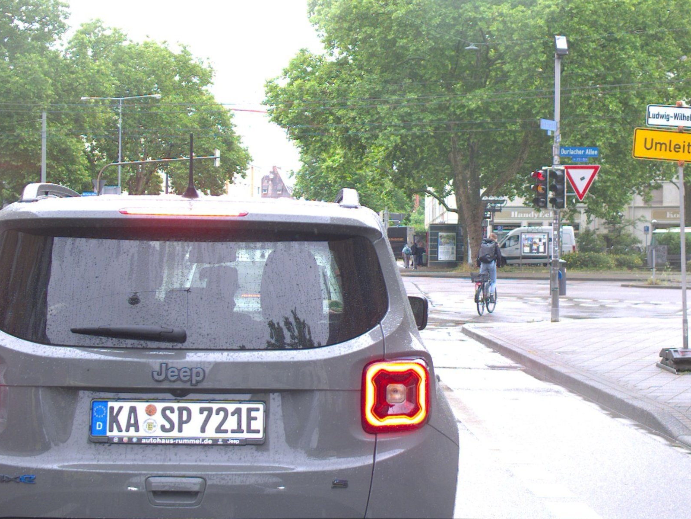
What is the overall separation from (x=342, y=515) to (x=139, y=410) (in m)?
0.67

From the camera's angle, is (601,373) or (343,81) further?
(343,81)

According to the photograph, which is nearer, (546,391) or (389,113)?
(546,391)

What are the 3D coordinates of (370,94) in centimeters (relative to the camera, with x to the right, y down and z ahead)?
(122, -790, 7159)

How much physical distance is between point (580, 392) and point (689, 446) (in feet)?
14.0

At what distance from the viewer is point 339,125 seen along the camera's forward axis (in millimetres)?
74286

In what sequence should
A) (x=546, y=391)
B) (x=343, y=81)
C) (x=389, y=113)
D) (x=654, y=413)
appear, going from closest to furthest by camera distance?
1. (x=654, y=413)
2. (x=546, y=391)
3. (x=389, y=113)
4. (x=343, y=81)

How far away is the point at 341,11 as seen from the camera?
72549 mm

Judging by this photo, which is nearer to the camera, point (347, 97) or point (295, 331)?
point (295, 331)

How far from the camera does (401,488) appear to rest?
14.6 ft

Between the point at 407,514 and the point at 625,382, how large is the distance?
11.6m

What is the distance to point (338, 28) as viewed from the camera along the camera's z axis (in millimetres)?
72380

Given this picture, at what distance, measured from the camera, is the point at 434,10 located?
7065cm

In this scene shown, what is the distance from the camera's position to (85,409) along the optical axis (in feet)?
14.5

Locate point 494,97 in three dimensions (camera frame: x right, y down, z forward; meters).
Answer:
(7.08, -7.62, 70.27)

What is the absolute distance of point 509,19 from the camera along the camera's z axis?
6967cm

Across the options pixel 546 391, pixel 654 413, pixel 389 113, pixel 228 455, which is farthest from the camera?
pixel 389 113

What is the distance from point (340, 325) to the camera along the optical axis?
450 cm

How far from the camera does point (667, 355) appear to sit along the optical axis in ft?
62.6

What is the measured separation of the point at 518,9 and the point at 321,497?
218ft

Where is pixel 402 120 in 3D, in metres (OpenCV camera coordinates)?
(2.73, -6.59, 70.84)

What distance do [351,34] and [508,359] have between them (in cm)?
5304

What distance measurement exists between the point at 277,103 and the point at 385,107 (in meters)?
7.27
